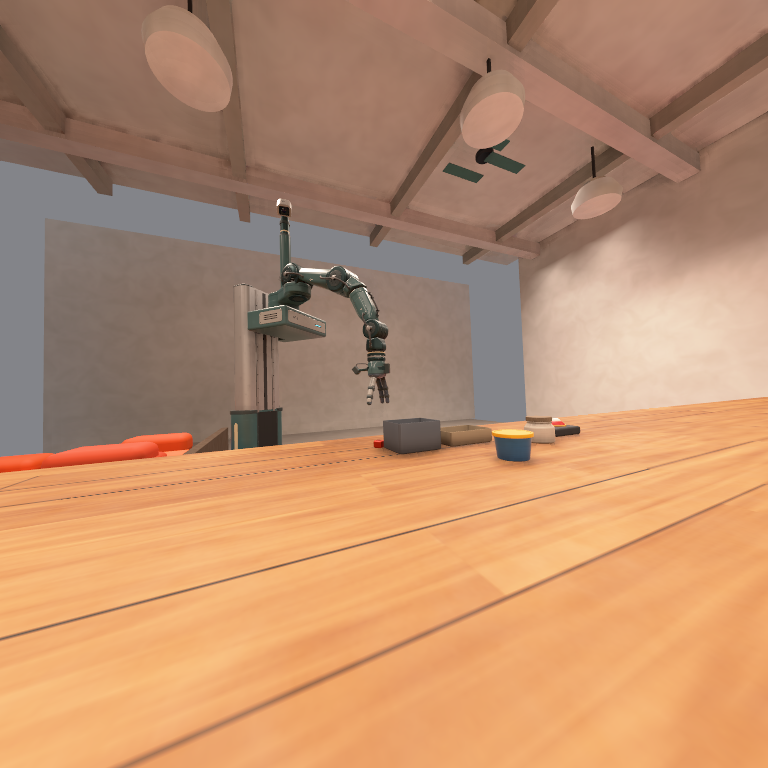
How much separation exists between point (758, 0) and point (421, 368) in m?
7.138

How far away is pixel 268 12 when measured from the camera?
2557mm

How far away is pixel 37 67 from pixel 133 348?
420.2cm

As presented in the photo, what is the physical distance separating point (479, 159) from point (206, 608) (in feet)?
16.403

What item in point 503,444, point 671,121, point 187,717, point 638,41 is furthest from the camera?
point 671,121

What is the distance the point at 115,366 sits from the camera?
5.650 metres

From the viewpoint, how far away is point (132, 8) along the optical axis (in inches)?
98.47

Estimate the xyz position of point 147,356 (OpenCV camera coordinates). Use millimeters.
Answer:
(-5076, -590, 5865)

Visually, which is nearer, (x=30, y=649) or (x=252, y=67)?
(x=30, y=649)

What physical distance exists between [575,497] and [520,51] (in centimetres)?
427.3

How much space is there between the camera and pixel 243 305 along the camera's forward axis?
114.0cm

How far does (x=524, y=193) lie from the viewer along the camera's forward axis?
16.552ft

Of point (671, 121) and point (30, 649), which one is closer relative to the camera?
point (30, 649)

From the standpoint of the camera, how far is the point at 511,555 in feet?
0.928

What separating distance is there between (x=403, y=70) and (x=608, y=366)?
578.4 cm

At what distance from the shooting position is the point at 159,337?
5.962 meters

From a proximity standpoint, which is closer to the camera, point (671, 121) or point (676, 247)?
point (671, 121)

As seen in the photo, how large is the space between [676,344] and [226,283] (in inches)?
353.95

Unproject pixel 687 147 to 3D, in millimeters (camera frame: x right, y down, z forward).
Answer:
(4537, -3535, 4085)

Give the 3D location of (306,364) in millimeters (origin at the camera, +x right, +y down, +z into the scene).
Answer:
(-2032, -511, 7165)

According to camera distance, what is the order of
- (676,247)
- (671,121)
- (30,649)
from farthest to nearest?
(676,247) > (671,121) > (30,649)

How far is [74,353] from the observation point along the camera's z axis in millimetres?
5413

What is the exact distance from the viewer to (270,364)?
1247 mm
